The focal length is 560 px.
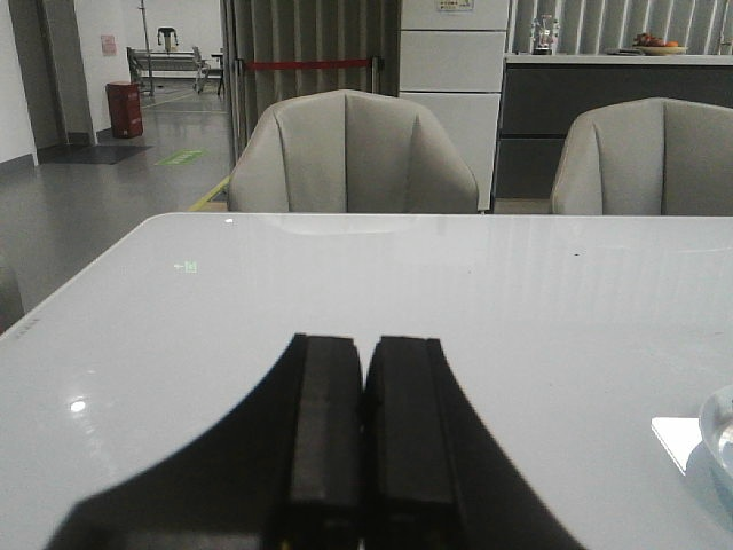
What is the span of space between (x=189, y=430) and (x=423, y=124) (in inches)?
34.87

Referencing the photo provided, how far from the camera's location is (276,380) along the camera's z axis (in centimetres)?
9.6

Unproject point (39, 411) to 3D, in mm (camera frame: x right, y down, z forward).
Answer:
(-248, 123, 429)

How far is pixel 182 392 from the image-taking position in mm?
452

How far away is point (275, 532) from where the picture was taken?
0.208ft

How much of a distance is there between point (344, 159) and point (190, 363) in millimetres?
770

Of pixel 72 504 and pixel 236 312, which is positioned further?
pixel 236 312

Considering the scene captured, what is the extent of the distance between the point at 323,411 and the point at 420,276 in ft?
1.934

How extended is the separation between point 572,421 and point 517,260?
32.6cm

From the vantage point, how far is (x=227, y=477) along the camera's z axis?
7.0 centimetres

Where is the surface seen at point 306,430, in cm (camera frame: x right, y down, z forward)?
(-0.9, 2.7, 8.5)

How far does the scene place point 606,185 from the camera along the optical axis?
106.7cm

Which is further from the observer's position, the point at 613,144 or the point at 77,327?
the point at 613,144

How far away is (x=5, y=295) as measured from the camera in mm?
706

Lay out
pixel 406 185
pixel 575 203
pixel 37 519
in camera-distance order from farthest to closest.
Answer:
pixel 406 185, pixel 575 203, pixel 37 519

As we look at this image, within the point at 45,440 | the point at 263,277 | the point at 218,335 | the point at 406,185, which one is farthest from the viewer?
the point at 406,185

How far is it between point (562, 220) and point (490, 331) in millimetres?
409

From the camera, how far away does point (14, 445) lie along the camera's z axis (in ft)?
1.288

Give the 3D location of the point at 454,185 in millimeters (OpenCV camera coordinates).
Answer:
(170, -127, 1104)

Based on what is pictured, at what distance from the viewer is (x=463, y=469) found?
0.253 feet

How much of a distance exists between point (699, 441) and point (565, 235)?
17.65 inches

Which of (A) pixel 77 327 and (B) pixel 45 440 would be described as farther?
(A) pixel 77 327

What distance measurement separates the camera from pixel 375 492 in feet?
0.244
